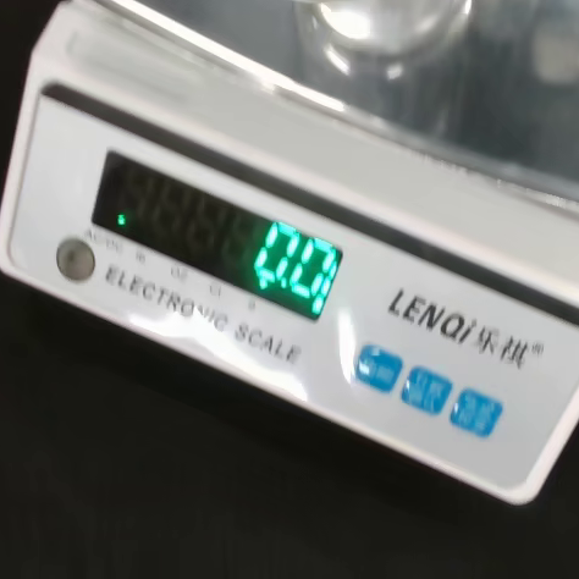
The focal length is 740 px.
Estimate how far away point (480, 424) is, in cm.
22.6
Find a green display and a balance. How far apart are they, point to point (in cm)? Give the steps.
Green display: pixel (252, 252), depth ≈ 22.5 cm
Balance: pixel (392, 207), depth ≈ 21.3 cm
Offset across the image ≈ 4.4 cm
Depth offset = 22.5 - 21.3 = 1.2 cm
Distance = √(offset across the image² + depth offset²) = √(4.4² + 1.2²) = 4.6 cm
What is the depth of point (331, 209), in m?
0.22
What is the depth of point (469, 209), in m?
0.21
